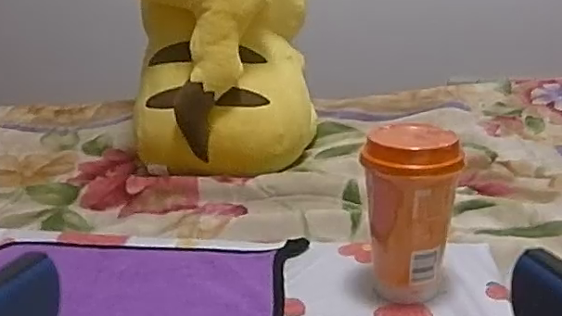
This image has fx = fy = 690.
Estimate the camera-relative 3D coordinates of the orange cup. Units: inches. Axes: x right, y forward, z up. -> [3.5, 19.5, -1.9]
